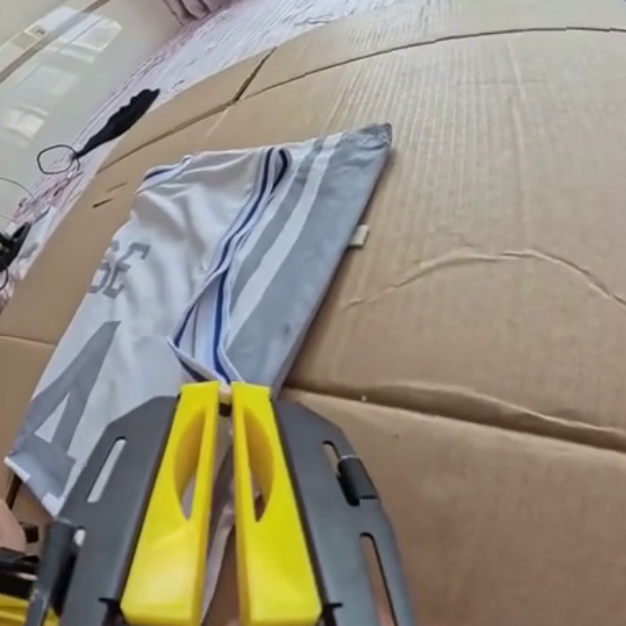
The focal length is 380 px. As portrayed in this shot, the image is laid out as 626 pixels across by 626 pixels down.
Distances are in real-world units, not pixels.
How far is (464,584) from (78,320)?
595mm

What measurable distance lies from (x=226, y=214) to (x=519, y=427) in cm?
39.0

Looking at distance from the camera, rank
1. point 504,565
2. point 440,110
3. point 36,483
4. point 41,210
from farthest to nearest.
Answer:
1. point 41,210
2. point 440,110
3. point 36,483
4. point 504,565

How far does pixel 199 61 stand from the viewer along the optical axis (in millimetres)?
1514

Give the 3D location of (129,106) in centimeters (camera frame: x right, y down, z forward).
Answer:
(-77.3, -99.2, 152.4)

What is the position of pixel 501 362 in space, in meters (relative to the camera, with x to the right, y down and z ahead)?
(0.128, 0.028, 0.246)

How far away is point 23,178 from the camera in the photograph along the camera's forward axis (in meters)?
1.52

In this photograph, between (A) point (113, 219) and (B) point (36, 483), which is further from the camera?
(A) point (113, 219)

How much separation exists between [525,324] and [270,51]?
40.94 inches

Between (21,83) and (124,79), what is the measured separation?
2.210 ft

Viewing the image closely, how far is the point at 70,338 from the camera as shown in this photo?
0.51m

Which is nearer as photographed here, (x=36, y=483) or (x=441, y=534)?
(x=441, y=534)

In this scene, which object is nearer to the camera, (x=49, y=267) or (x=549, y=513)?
(x=549, y=513)

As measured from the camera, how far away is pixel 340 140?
0.46 meters

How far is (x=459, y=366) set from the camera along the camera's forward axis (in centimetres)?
25.7

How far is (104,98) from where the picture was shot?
1929 millimetres

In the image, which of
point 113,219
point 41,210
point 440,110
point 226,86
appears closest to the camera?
point 440,110

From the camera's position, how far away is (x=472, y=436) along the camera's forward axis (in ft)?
0.74

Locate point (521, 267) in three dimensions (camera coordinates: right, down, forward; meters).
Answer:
(0.161, -0.040, 0.281)

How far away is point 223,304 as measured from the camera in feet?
1.18

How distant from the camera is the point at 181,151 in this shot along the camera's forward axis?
77.8 cm

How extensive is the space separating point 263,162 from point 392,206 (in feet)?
0.59

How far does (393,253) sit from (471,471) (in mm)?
194
